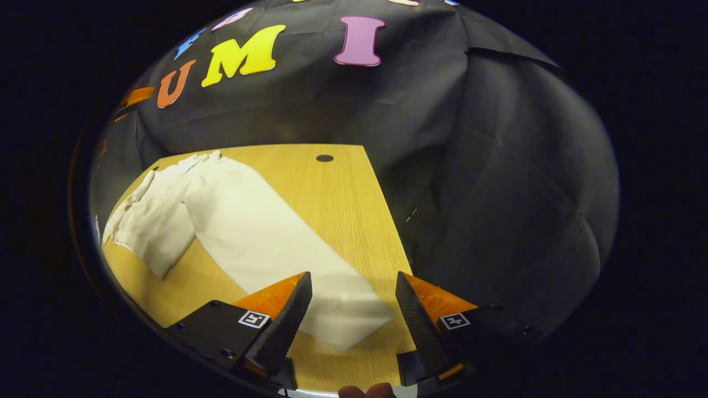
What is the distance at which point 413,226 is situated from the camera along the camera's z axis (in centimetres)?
90.8

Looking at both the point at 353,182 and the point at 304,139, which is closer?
the point at 353,182

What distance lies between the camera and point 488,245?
0.451m

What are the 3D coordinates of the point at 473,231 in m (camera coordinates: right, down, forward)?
(0.416, 0.111, 0.520)

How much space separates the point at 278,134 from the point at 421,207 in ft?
2.470

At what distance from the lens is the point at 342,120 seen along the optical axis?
602 millimetres

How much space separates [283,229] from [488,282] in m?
0.638

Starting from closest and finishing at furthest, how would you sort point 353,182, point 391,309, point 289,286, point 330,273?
point 289,286, point 391,309, point 330,273, point 353,182

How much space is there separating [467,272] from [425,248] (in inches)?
11.28

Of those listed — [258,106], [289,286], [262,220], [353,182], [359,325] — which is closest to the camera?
[289,286]

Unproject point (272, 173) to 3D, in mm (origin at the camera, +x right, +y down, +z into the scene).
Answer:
(-221, -90, 437)

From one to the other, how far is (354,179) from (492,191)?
439 millimetres

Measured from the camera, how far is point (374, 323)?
164mm

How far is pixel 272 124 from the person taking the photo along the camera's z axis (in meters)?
0.576

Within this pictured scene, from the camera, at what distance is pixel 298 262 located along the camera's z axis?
0.229 meters

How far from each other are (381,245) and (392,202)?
61.9 cm

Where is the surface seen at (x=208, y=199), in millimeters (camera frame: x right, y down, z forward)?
(-325, -9, 296)

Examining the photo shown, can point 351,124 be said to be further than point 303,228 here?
Yes

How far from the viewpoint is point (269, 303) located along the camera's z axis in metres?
0.085

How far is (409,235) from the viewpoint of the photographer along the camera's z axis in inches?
36.97

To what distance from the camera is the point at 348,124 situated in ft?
2.019

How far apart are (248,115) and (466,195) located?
35.41 inches

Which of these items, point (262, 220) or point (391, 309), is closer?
point (391, 309)
